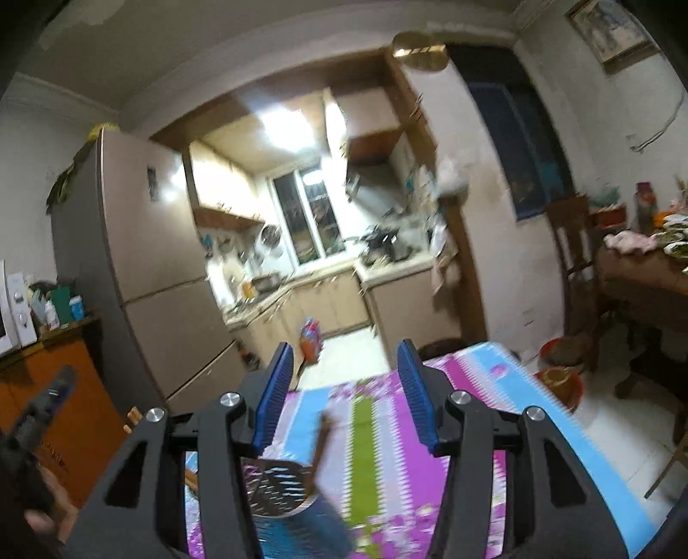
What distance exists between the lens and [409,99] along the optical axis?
115.6 cm

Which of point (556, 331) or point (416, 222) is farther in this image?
point (416, 222)

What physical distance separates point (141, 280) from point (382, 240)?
1.701m

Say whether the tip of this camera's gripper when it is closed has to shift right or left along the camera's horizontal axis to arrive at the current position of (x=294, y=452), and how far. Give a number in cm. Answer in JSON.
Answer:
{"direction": "left", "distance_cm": 9.5}

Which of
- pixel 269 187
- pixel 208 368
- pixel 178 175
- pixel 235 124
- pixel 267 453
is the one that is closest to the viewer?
pixel 267 453

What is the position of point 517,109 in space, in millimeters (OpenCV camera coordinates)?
(1208, -1231, 1240)

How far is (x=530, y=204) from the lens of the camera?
4.278 ft

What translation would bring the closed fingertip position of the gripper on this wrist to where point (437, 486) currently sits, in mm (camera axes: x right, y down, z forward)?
(119, 227, 125)

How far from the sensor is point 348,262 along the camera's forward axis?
10.333 ft

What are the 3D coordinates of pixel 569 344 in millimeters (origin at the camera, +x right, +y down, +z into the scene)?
(1374, 371, 1155)

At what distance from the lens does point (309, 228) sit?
138.75 inches

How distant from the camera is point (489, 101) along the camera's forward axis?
121.7 centimetres

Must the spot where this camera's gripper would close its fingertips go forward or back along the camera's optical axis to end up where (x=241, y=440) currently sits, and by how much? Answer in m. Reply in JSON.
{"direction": "back", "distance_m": 0.067}

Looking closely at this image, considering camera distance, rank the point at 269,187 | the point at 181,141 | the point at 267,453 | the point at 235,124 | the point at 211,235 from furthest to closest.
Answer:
1. the point at 269,187
2. the point at 211,235
3. the point at 235,124
4. the point at 181,141
5. the point at 267,453

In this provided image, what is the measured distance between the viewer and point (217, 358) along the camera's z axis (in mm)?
1054

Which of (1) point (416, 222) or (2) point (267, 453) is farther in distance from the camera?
(1) point (416, 222)

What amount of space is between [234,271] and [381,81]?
2.394 metres

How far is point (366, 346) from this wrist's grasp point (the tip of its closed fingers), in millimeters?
2567

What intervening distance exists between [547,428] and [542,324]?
1800mm

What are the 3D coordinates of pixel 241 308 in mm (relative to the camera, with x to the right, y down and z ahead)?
(-892, 205, 2119)

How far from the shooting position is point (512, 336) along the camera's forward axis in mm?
1354

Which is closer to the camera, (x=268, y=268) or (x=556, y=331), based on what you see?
(x=556, y=331)

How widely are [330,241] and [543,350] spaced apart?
9.484 feet

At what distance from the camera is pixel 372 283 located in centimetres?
159.0

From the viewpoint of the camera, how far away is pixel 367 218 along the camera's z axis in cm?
337.6

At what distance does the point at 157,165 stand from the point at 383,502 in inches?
54.16

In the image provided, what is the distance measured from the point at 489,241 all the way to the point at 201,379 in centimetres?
153.6
